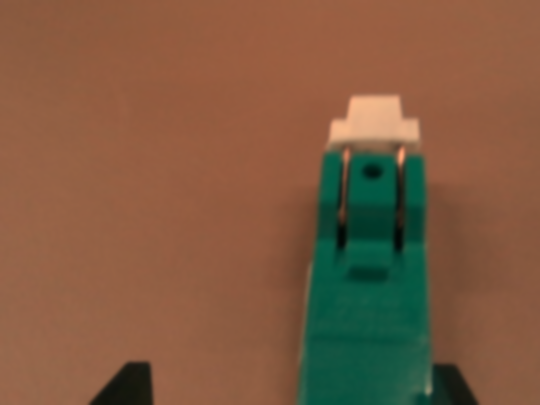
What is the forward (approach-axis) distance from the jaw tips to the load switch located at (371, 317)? 0.005m
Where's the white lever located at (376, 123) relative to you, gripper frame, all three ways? 0.033m right, 0.095m up, 0.049m forward
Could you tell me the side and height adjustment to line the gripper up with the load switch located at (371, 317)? 0.027m right, 0.025m up
